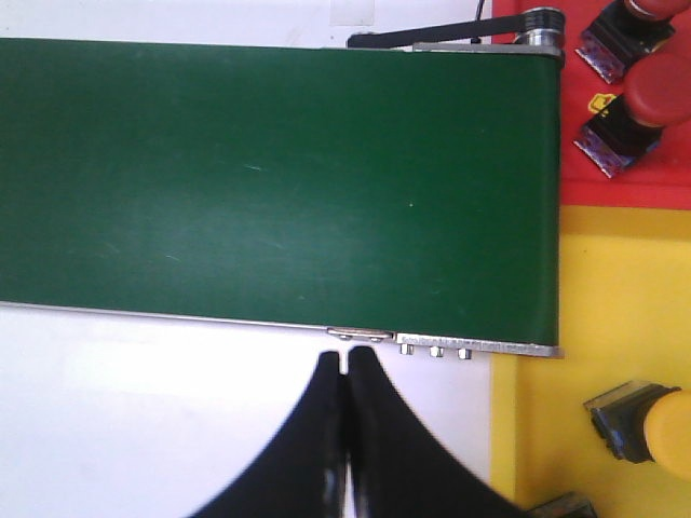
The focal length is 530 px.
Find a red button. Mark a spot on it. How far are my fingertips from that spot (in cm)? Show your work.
Where the fingertips would meet: pixel (355, 392), depth: about 11.7 cm
Red button: pixel (659, 81), depth: about 26.3 cm
Ahead = object depth - fingertip depth = 26.3 - 11.7 = 14.6 cm
Right of the fingertips: about 15.3 cm
Down from the fingertips: about -11.3 cm
Distance = sqrt(ahead^2 + right^2 + down^2) = sqrt(14.6^2 + 15.3^2 + (-11.3)^2) = 24.0 cm
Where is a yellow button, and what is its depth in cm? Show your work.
Location: (667, 420)
Opposite edges: (667, 394), (667, 468)
Apparent size = 468 - 394 = 74 px
True size: about 3.2 cm
Distance from the camera = focal length * true size / apparent size = 530 * 3.2 / 74 = 22.9 cm
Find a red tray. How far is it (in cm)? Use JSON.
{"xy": [659, 182], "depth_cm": 32.7}
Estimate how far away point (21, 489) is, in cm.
32.7
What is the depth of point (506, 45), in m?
0.279
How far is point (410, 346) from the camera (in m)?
0.267
